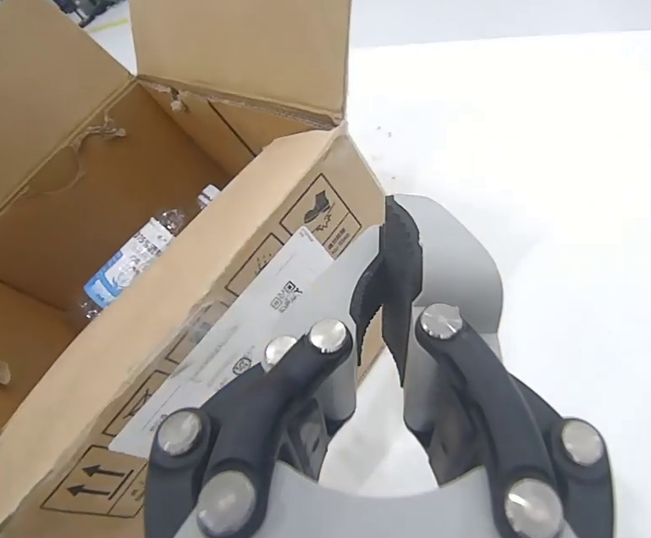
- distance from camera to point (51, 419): 20.5 cm
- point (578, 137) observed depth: 30.5 cm
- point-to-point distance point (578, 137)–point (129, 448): 36.6 cm
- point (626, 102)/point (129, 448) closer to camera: Point (129, 448)
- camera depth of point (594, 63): 33.0 cm
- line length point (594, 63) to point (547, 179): 14.4 cm
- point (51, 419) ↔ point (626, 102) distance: 43.7 cm
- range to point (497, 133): 35.2 cm
